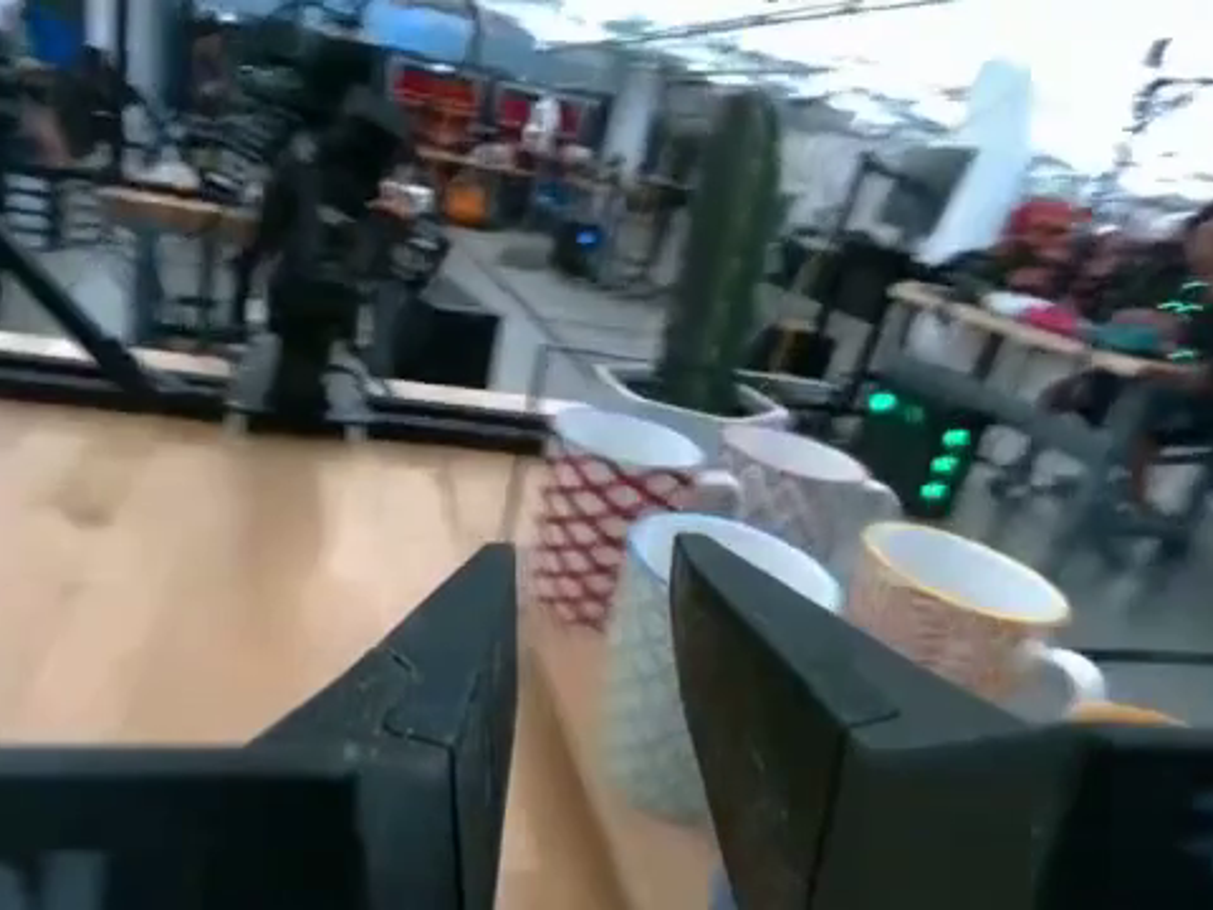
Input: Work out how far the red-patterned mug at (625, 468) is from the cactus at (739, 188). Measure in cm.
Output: 25.2 cm
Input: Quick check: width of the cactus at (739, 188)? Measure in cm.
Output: 5.5 cm
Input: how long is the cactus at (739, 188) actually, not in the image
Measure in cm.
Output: 21.6 cm
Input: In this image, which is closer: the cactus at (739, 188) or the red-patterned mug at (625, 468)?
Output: the red-patterned mug
